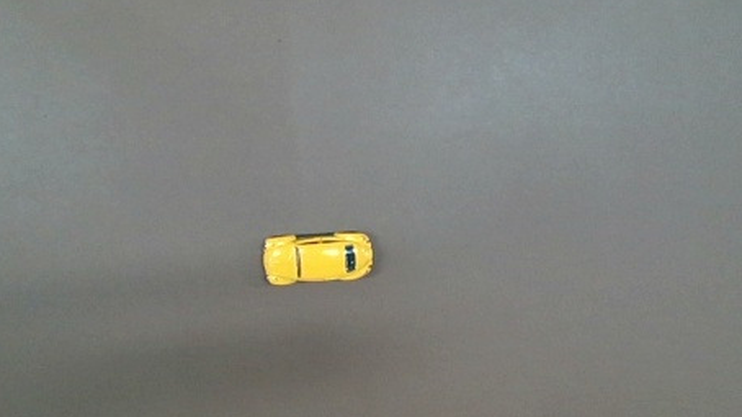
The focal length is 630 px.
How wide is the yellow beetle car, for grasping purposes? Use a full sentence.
The true width of the yellow beetle car is 43 millimeters.
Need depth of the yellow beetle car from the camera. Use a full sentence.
The yellow beetle car sits 594 millimeters from the camera.
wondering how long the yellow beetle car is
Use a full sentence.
Physically, the yellow beetle car is about 102 millimeters in length.
